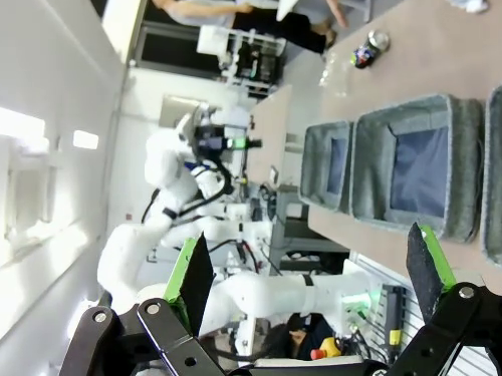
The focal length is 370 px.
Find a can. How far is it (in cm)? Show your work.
Location: (377, 42)
Edge pixels: (354, 64), (385, 33)
Size in pixels = √((385 - 354)² + (64 - 33)²) = 44 px
True size ≈ 10.9 cm
Depth = focal length × true size / size in pixels = 370 × 10.9 / 44 = 91.7 cm
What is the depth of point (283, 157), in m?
2.035
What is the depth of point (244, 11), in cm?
293.0
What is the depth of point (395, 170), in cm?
73.6
